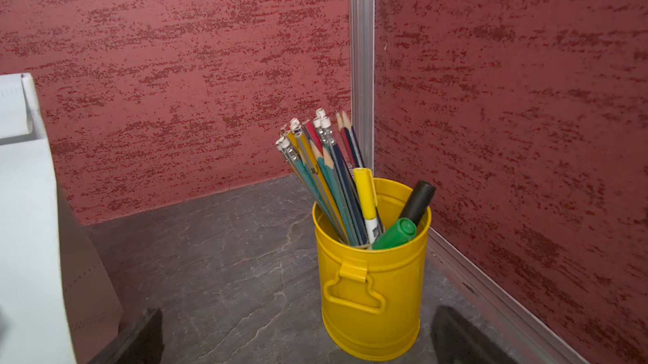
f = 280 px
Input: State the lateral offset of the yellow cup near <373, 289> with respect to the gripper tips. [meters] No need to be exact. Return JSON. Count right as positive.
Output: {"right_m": 0.06}
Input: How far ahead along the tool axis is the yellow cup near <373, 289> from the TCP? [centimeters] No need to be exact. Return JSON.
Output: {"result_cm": 8}
